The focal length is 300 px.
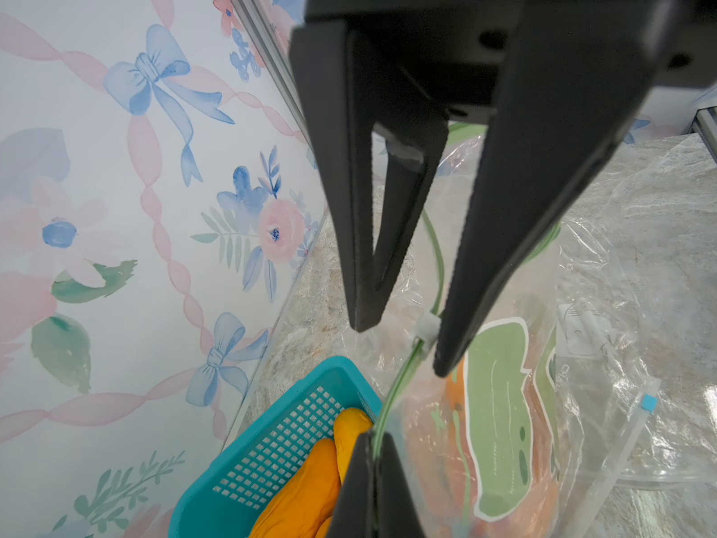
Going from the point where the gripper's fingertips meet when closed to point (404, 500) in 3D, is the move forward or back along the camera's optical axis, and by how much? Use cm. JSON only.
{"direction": "back", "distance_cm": 2.9}

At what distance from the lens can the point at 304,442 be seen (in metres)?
0.401

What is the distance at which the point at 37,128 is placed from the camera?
0.346 metres

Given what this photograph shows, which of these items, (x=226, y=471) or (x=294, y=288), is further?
(x=294, y=288)

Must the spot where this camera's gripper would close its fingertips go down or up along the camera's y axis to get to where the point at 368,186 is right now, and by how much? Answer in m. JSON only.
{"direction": "up", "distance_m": 0.073}

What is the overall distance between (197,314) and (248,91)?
39.6cm

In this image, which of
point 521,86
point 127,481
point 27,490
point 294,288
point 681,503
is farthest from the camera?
point 294,288

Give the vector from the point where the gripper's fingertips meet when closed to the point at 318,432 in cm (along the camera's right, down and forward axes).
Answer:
(-5.8, 15.5, 31.1)

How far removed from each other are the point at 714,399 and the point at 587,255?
0.669ft

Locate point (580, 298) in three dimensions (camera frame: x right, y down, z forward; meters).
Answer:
(0.309, 0.038, 0.398)

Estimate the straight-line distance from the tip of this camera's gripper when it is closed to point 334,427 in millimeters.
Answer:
332

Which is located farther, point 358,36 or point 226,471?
point 226,471

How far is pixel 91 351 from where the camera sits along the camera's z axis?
14.77 inches

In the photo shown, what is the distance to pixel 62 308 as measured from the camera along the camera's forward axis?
0.356 metres

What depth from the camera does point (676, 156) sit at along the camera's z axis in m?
0.465

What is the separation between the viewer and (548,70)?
0.047 meters

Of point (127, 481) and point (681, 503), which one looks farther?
point (127, 481)

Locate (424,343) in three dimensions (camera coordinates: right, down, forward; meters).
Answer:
(0.018, 0.018, 0.078)

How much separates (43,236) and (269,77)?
0.471 metres

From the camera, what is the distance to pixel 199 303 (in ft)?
1.617

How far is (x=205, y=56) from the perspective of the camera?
51.3 centimetres

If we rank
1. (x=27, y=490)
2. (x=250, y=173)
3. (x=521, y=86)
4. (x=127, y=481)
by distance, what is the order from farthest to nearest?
(x=250, y=173) > (x=127, y=481) > (x=27, y=490) > (x=521, y=86)

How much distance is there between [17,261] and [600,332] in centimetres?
66.4

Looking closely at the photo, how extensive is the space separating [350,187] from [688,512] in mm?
418

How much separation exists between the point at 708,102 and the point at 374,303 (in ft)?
2.491

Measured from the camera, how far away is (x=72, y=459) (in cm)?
35.6

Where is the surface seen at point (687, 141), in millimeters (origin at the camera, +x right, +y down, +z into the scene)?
(549, -198, 472)
